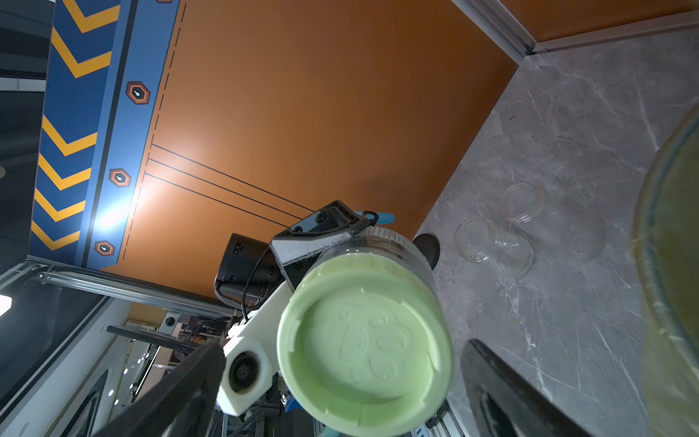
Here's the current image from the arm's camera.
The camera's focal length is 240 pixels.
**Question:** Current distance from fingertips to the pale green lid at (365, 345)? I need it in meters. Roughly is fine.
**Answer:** approx. 0.02m

